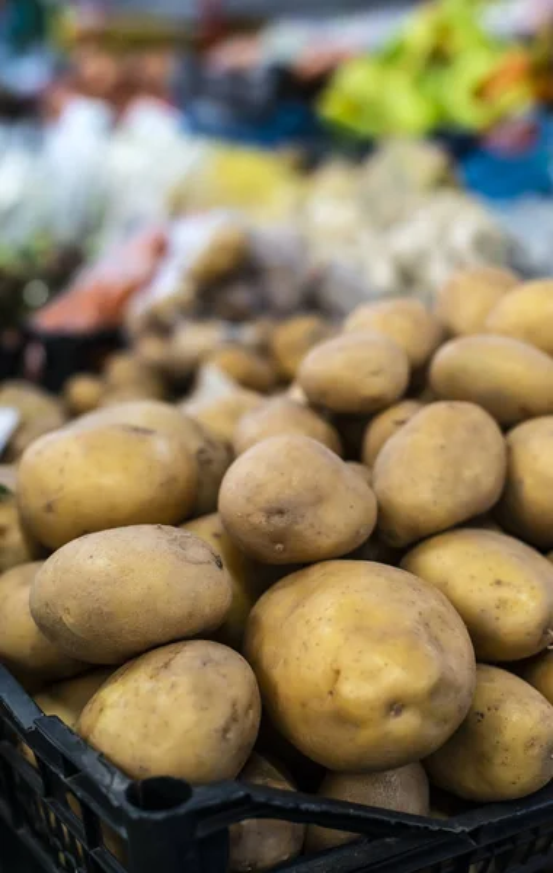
Not the length, the width: how wide is the potato at pixel [361, 665]?
Options: 14.6 cm | 8.1 cm
8.1 cm
